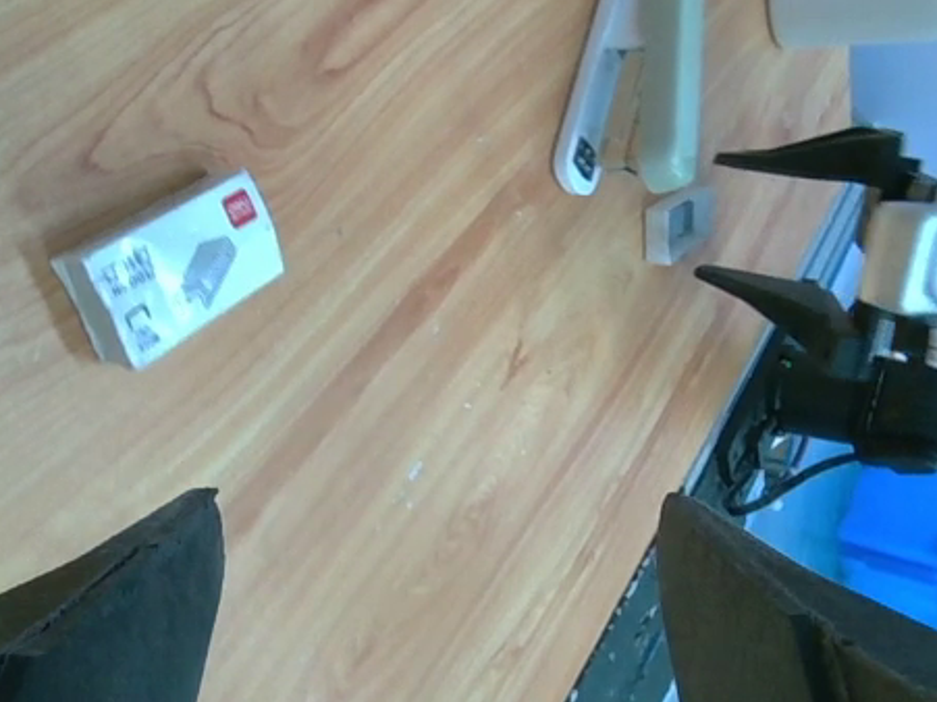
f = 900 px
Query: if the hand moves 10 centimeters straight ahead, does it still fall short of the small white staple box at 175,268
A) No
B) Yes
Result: A
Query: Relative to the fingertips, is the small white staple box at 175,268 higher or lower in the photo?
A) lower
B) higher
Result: B
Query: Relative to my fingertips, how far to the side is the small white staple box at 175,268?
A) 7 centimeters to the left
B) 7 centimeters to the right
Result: A
